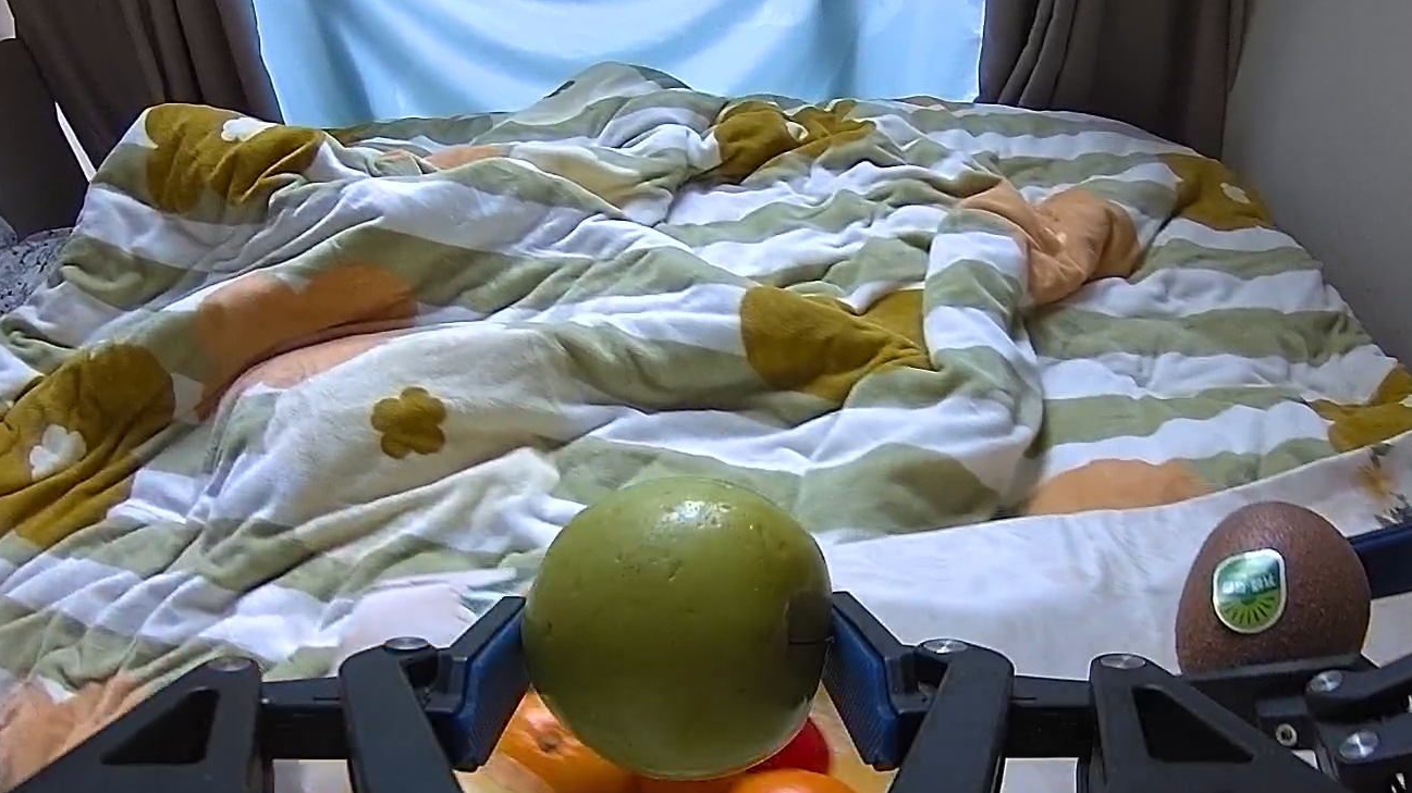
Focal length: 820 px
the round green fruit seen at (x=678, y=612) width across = 5 cm
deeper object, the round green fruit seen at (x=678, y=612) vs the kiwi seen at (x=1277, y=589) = the kiwi
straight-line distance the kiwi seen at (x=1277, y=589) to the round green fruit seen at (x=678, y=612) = 14 cm
